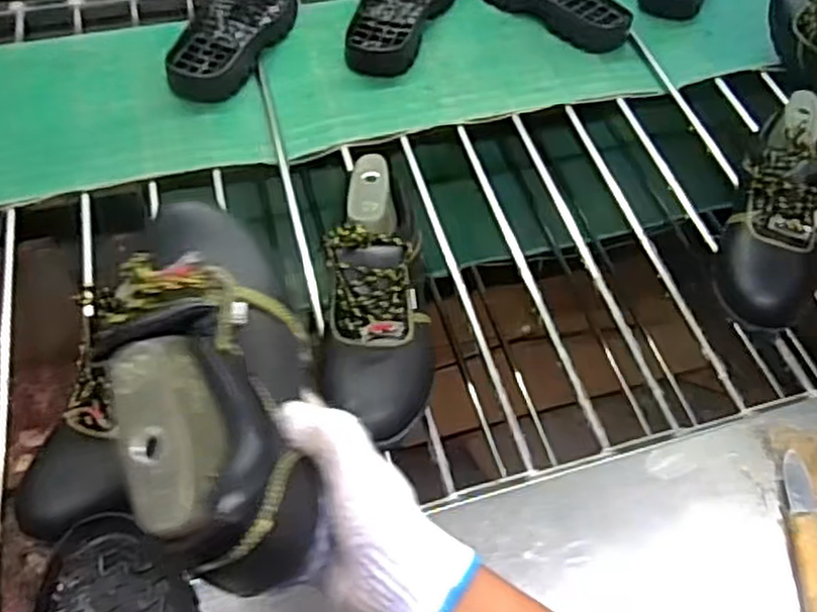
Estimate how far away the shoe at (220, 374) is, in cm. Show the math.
Edge pixels: (173, 202), (257, 595)
Real size across the line of sight: about 22.9 cm
Size in pixels = sqrt((257 - 173)^2 + (595 - 202)^2) = 402 px
Focal length: about 750 px
Depth = focal length * real size / size in pixels = 750 * 22.9 / 402 = 42.7 cm
